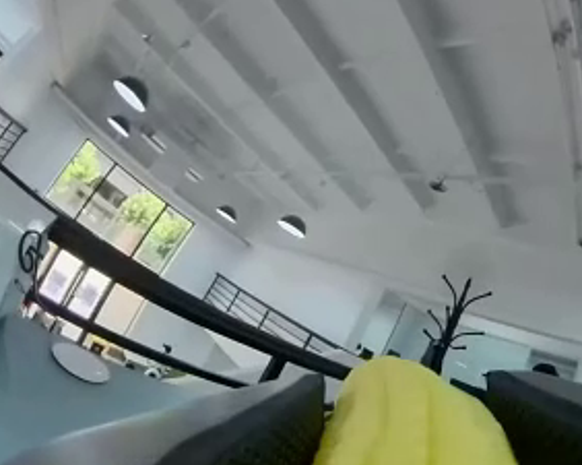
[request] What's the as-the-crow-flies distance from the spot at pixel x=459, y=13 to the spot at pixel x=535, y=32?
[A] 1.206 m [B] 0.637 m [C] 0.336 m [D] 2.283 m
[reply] [B] 0.637 m
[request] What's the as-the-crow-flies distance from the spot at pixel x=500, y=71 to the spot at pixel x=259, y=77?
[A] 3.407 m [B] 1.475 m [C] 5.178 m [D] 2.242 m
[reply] [A] 3.407 m
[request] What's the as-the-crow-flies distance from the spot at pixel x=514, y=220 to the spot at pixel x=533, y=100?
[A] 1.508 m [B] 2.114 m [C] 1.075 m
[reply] [B] 2.114 m
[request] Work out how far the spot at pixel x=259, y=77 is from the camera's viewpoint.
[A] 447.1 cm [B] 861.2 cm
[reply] [A] 447.1 cm
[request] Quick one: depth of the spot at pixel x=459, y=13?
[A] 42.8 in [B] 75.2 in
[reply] [B] 75.2 in
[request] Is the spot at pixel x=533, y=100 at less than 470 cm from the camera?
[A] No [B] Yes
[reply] [B] Yes
